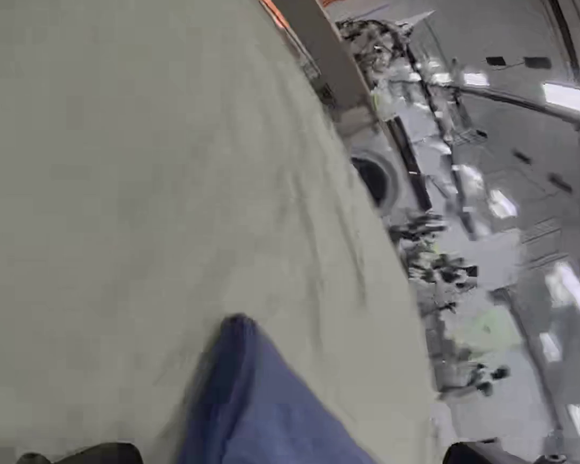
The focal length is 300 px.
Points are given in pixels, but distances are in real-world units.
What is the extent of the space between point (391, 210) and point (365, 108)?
26.63 inches

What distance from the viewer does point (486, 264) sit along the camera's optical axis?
629.0cm

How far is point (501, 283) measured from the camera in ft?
20.62

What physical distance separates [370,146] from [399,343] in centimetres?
119.9

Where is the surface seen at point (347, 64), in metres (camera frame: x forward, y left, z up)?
(1.041, -0.208, 0.635)

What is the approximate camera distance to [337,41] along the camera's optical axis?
945 mm

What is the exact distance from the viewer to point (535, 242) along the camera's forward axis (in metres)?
5.70

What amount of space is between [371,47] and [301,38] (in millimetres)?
366

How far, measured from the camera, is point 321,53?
101.9 cm

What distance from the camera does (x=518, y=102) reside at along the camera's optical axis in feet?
14.93

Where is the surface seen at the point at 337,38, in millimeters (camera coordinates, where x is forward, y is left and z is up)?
(936, -158, 681)

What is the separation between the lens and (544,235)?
556.5 cm

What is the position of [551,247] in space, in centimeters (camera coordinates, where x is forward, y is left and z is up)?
(561.9, -625.8, 3.7)

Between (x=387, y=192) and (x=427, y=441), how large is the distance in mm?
1315

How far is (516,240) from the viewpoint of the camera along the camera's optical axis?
5.96 m

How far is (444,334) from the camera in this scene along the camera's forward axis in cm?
467.7
